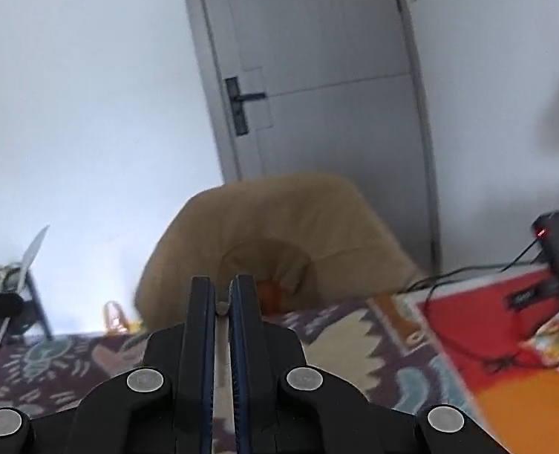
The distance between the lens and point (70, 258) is 1.94m.
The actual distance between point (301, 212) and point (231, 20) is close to 1.14m.
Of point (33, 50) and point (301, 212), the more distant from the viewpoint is point (33, 50).
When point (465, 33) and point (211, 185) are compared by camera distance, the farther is point (211, 185).
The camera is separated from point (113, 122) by 1.75m.
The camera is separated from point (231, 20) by 1.66m.
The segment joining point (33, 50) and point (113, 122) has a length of 0.49m.
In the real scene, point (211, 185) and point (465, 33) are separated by 1.14m, point to point.
